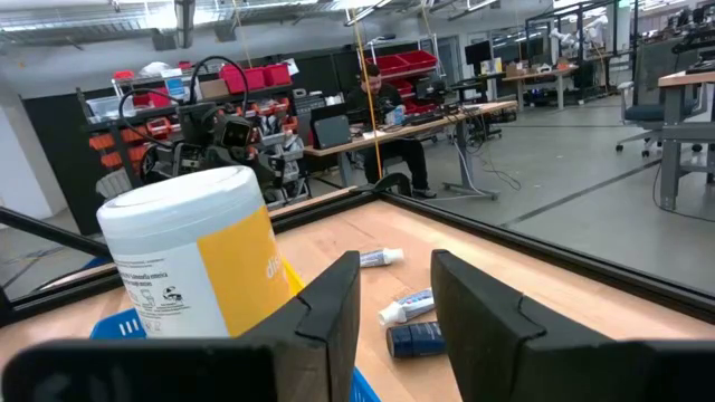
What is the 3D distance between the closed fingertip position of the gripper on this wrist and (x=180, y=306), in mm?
177

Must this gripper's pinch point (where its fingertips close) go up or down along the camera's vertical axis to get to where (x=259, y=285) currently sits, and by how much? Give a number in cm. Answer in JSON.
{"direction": "down", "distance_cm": 3.9}

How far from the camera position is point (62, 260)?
10.096 ft

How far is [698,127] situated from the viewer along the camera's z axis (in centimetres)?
208.8

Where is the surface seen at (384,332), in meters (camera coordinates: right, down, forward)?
(0.028, 0.140, 0.392)

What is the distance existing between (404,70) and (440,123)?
227.2cm

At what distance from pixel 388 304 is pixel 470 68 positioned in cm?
561.1

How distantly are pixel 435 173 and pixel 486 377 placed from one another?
404.0cm

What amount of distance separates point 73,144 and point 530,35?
5.729 meters

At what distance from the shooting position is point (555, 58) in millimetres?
5083

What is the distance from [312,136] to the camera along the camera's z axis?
248.6cm

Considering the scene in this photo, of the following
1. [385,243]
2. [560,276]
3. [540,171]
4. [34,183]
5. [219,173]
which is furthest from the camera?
[34,183]

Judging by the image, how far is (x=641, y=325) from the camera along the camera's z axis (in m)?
0.325

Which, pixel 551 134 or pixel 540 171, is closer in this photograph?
pixel 540 171

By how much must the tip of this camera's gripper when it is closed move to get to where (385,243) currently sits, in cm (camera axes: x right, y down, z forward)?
(3.5, 5.0, 50.0)

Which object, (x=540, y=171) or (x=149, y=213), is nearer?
(x=149, y=213)

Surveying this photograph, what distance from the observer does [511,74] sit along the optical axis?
5.247 metres

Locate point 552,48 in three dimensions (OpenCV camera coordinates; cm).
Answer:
(273.9, -218.7, 505.7)

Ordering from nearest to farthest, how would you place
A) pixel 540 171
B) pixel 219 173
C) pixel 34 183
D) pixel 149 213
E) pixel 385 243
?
1. pixel 149 213
2. pixel 219 173
3. pixel 385 243
4. pixel 540 171
5. pixel 34 183

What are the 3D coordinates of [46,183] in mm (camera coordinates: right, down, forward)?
(-3620, -225, 4129)

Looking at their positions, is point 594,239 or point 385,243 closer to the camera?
point 385,243

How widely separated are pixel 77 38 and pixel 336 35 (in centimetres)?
308.1

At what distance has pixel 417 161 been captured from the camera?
11.129 ft

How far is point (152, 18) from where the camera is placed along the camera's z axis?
411.1cm

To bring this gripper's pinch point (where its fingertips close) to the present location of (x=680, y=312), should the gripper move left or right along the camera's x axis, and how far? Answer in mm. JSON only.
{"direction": "right", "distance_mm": 288}

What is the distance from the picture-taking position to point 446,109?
9.739ft

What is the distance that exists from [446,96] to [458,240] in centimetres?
348.9
